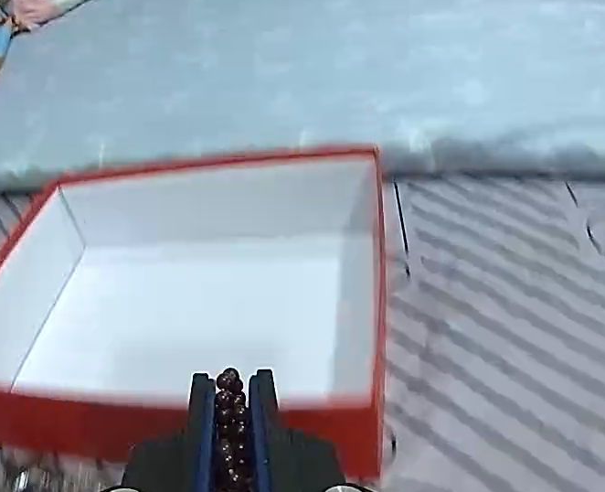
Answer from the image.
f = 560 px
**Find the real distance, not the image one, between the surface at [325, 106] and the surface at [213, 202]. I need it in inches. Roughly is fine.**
5 inches.

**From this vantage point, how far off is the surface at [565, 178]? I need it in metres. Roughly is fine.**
0.39 metres.

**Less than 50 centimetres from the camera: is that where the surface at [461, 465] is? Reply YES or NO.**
YES.

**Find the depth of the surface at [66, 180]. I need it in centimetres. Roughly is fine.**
38 centimetres.

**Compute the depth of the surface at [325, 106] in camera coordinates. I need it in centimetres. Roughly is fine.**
45 centimetres.

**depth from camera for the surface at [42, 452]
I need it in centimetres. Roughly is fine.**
27 centimetres.

